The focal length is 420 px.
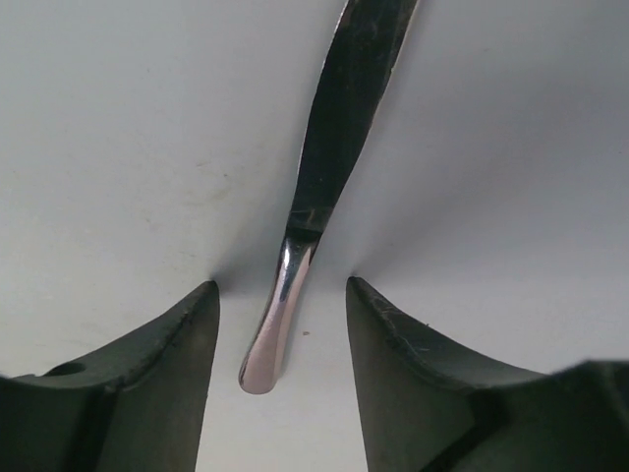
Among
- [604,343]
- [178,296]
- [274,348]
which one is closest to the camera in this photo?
[178,296]

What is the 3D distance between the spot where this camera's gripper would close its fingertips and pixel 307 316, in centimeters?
2.0

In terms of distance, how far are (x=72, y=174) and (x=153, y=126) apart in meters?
0.03

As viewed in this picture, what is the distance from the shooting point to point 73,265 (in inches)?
5.29

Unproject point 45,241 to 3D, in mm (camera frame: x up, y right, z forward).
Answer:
(-2, -85, 127)

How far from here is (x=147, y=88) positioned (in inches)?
3.92

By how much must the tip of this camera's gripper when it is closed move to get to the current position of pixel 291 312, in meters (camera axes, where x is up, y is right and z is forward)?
(-0.010, 0.003, 0.011)

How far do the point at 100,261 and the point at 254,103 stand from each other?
7.5cm

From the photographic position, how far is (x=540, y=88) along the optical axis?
0.11m

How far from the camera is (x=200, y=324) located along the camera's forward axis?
0.367 feet

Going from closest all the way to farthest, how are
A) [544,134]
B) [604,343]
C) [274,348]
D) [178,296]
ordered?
[544,134] < [178,296] < [274,348] < [604,343]

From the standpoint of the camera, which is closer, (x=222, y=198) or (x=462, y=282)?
(x=222, y=198)

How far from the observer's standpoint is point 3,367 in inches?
6.60

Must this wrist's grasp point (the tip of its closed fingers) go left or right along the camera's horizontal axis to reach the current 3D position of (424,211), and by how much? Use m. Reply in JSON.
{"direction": "right", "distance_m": 0.045}

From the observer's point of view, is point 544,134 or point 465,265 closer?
point 544,134

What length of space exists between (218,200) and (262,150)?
21 mm

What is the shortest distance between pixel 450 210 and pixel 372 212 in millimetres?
25

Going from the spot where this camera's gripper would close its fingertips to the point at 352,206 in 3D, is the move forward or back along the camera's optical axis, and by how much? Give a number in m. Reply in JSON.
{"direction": "back", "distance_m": 0.019}

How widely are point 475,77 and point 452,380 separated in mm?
77

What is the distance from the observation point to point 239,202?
124 mm

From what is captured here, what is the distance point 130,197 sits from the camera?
11.9cm

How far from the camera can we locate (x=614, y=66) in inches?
4.28

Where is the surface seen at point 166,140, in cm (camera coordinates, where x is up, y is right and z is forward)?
(2.5, -3.9, 10.9)

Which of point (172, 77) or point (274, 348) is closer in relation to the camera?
point (172, 77)

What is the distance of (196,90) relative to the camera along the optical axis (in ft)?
0.33

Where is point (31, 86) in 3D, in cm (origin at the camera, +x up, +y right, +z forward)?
(3.6, -6.8, 9.6)

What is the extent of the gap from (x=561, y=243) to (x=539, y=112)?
0.06 metres
